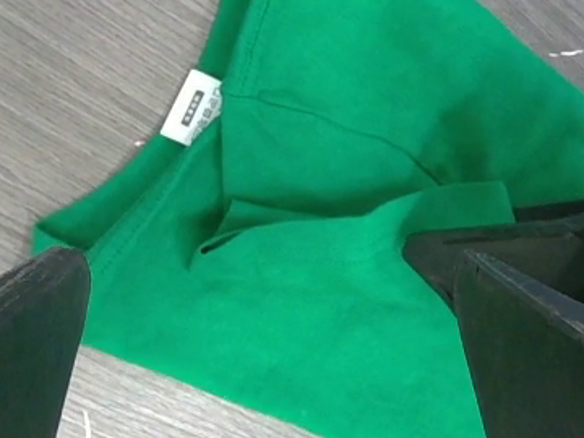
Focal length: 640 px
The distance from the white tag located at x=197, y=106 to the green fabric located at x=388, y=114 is 3.4 inches.
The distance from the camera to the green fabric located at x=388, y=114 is 11.4 inches.
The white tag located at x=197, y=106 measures 0.7 inches across.
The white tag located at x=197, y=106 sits 10.5 inches from the camera.
